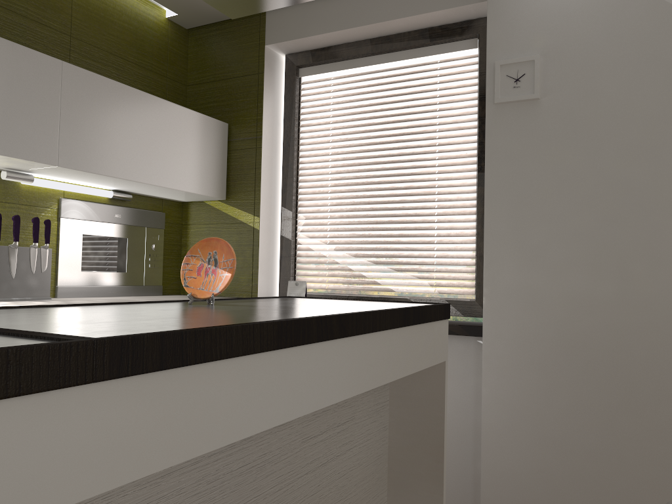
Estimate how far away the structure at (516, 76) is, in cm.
243.3
